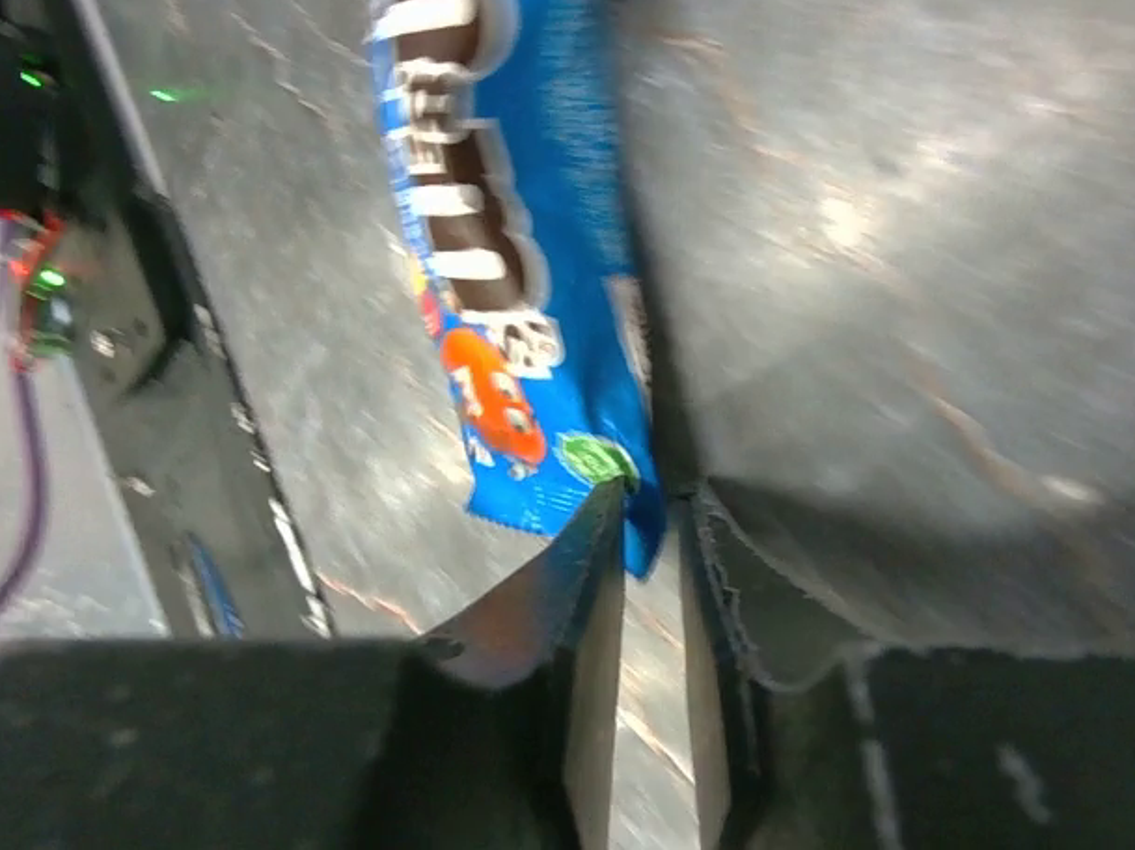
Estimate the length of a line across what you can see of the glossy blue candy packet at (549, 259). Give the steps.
Physical size: about 4.0 cm
Edges: (414, 278), (627, 249)
Size in the image = sqrt((627 - 414)^2 + (278 - 249)^2) = 215 px
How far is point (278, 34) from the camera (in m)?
0.206
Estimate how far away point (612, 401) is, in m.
0.141
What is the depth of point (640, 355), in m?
0.142
